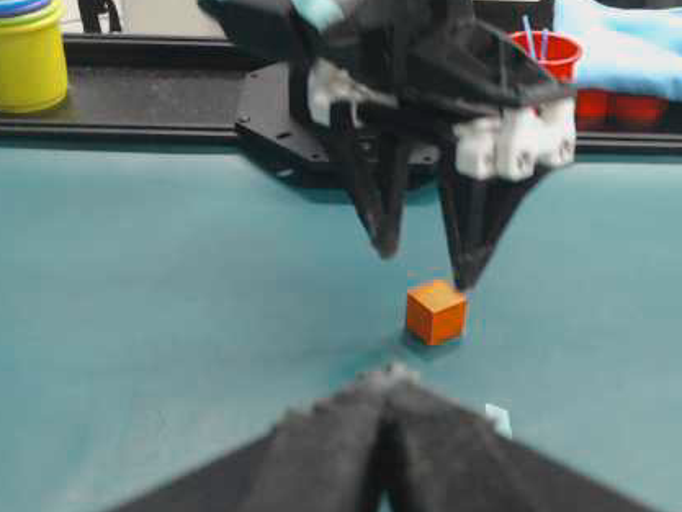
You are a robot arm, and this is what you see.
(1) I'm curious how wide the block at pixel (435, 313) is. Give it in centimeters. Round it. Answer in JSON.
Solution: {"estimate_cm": 3}
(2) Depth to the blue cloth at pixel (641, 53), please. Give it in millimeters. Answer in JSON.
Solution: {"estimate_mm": 759}
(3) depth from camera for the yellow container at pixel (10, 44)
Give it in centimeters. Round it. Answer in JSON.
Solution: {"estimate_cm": 72}
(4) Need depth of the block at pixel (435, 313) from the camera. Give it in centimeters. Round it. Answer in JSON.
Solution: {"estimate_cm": 54}
